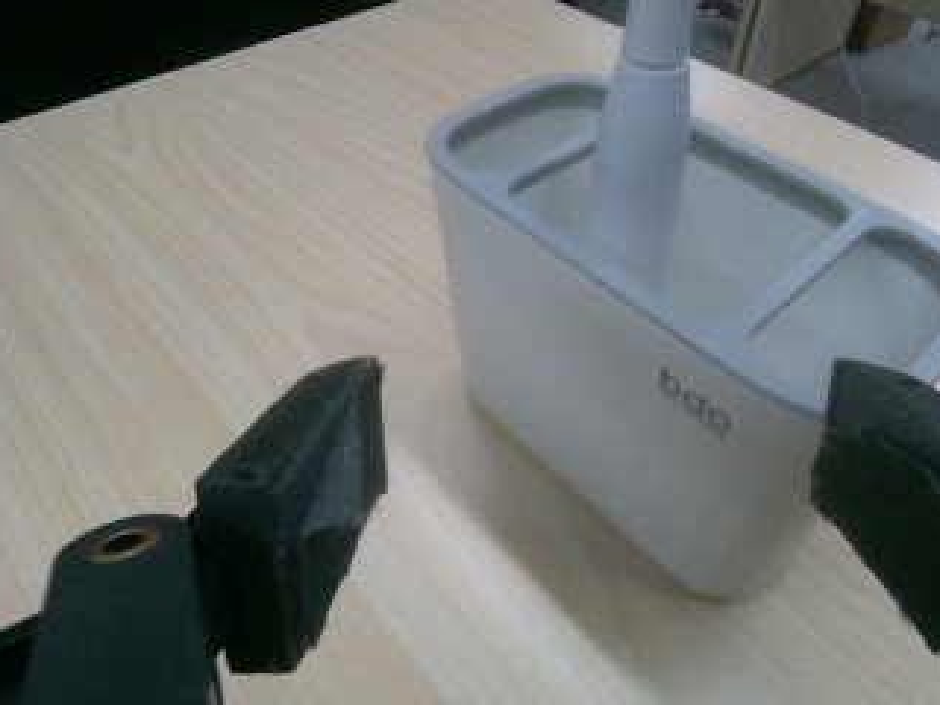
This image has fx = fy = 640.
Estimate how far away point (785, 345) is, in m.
0.199
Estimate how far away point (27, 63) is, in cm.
49.7
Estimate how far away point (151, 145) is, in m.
0.375
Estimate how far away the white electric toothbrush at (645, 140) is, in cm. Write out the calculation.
True span ≈ 2.1 cm
Edges: (601, 134), (688, 146)
Apparent span = √((688 − 601)² + (146 − 134)²) = 88 px
Depth = focal length × true span / apparent span = 640 × 2.1 / 88 = 15.3 cm
